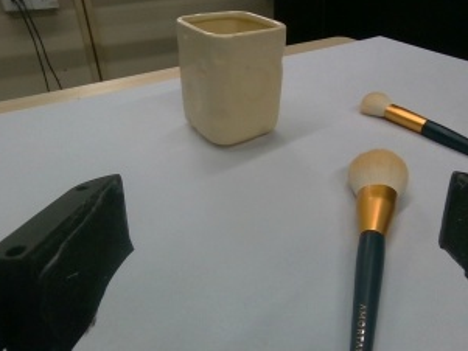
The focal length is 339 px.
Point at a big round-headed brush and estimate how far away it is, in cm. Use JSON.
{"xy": [375, 211], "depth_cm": 23.3}
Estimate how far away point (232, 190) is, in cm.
28.1
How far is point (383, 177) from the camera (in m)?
0.255
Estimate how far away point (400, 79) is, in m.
0.505
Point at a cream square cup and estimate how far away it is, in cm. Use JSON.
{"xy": [232, 75], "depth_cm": 28.6}
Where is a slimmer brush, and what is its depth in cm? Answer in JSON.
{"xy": [434, 131], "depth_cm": 35.2}
